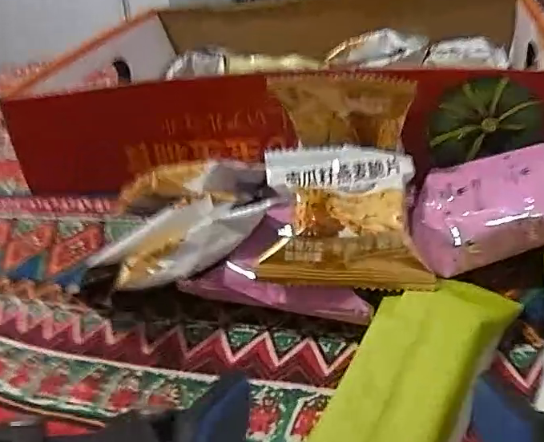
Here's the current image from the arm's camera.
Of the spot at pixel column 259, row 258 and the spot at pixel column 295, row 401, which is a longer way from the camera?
spot at pixel column 259, row 258

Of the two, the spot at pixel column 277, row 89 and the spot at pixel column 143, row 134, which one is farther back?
spot at pixel column 143, row 134

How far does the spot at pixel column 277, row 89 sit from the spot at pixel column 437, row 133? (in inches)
3.1

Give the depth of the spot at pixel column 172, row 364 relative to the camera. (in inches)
8.7

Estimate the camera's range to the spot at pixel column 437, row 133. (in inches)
10.9

